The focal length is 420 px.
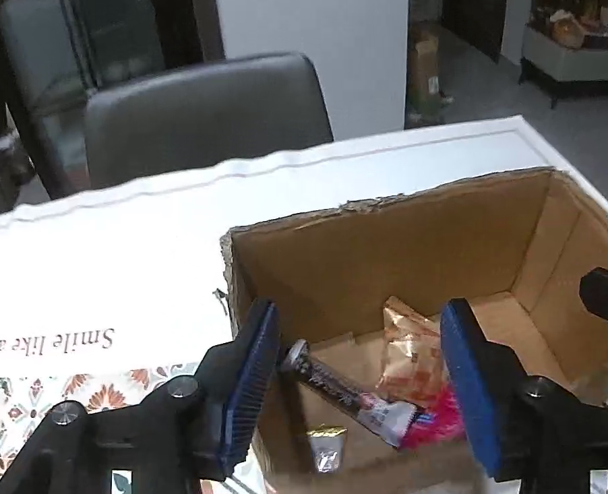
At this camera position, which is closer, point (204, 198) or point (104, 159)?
point (204, 198)

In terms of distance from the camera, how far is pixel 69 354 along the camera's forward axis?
1.206ft

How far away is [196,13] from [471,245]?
1120 mm

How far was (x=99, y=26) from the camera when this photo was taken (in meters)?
1.112

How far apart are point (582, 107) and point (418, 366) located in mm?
2402

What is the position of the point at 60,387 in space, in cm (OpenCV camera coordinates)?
(-24.3, 14.3, 34.2)

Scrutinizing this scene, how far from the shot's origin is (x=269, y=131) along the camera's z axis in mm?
579

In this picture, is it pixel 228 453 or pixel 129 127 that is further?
pixel 129 127

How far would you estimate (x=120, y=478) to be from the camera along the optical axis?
0.281 meters

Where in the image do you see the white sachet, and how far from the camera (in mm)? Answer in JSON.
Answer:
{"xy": [328, 448], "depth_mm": 279}

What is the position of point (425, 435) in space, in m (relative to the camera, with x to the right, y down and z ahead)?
(0.084, 0.140, 0.271)

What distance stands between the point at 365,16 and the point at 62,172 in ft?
4.296

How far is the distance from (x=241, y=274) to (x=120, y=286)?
0.248m

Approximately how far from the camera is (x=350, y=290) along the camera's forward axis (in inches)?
11.58

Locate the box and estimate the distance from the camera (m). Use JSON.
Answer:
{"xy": [399, 244], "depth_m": 0.269}

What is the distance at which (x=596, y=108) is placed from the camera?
1.909 metres

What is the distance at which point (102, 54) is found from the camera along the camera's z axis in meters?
1.185

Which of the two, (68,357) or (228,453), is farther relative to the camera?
(68,357)

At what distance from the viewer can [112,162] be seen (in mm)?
569
